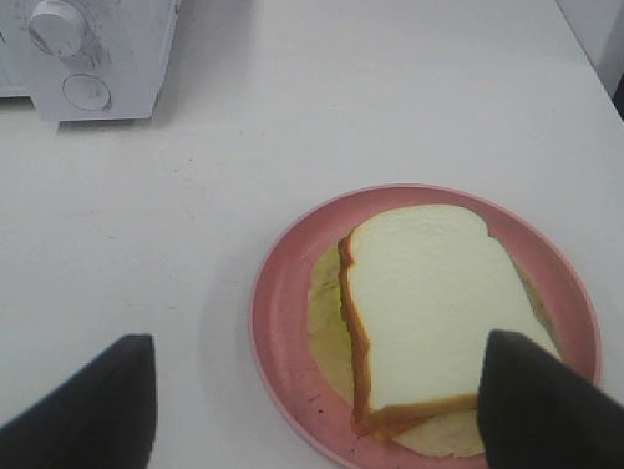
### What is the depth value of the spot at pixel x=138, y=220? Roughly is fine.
Its depth is about 47 cm.

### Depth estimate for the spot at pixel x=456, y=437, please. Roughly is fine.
Depth: 35 cm.

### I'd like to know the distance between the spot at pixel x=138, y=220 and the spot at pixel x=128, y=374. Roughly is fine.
It comes to 38 cm.

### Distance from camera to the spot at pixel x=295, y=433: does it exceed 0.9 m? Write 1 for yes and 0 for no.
0

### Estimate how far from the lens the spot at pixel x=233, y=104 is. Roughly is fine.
It's 56 cm away.

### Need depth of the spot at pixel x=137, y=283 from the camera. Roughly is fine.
About 44 cm from the camera.

